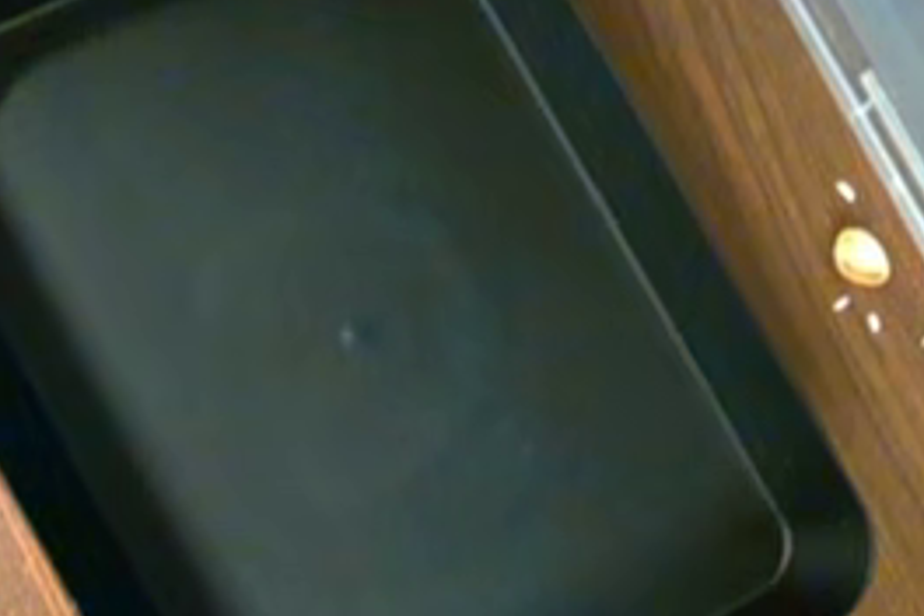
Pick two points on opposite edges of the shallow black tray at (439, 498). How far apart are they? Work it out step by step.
Real span: about 19.5 cm
Opposite edges: (16, 491), (645, 138)
Span in pixels = sqrt((645 - 16)^2 + (491 - 138)^2) = 721 px
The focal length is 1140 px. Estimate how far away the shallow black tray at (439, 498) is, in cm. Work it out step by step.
Depth = focal length * real span / span in pixels = 1140 * 19.5 / 721 = 30.8 cm
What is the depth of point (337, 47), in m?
0.338
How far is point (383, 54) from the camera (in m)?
0.340
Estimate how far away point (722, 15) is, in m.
0.364
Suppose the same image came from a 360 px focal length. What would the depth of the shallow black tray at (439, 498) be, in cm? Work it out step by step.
Depth = focal length * real span / span in pixels = 360 * 19.5 / 721 = 9.7 cm
